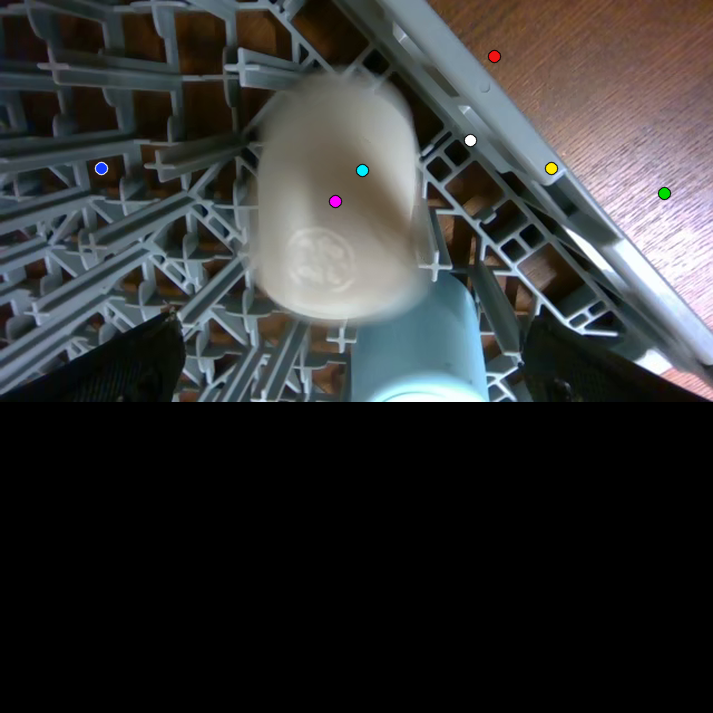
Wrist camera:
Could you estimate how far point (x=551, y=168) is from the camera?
Somewhere near 5 inches.

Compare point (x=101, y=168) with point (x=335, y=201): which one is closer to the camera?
Point (x=335, y=201) is closer.

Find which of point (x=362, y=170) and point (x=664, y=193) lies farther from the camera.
It would be point (x=664, y=193).

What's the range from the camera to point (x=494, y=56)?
Approximately 8 inches.

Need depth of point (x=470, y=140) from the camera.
8 inches from the camera.

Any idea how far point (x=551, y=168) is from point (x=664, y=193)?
About 5 inches.

